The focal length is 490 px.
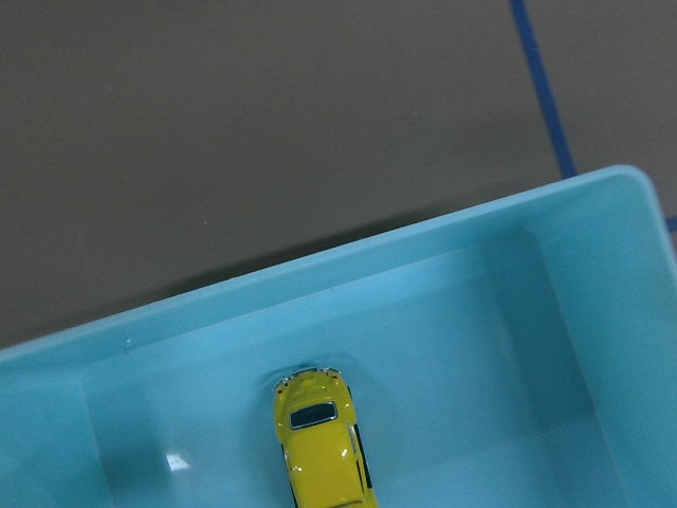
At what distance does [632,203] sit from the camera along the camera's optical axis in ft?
0.737

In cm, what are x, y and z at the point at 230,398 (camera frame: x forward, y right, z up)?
(31.2, -7.0, -9.4)

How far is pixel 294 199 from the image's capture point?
0.334 meters

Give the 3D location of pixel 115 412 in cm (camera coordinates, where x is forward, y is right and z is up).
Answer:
(31.0, -14.2, -10.2)

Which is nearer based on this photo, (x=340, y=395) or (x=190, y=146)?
(x=340, y=395)

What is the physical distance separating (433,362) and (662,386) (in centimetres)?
12.6

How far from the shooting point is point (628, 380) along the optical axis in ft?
0.876

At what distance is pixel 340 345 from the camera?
1.044 ft

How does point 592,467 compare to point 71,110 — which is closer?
point 592,467

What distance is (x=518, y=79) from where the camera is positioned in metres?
0.346

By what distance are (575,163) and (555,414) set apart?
171mm

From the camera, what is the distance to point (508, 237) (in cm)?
32.7

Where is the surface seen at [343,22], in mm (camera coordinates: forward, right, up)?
(350, 3, 165)

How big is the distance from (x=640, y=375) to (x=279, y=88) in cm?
28.3

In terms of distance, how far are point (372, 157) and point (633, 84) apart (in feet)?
0.641

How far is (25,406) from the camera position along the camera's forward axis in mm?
259

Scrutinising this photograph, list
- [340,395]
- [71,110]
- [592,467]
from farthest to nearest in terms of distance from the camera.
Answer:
1. [71,110]
2. [592,467]
3. [340,395]

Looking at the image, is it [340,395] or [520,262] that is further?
[520,262]

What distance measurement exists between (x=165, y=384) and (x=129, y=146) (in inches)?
6.44

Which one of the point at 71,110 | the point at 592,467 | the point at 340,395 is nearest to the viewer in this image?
the point at 340,395

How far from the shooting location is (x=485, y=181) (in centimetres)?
33.7

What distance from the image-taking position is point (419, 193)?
0.335 metres

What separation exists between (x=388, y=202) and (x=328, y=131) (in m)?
0.065
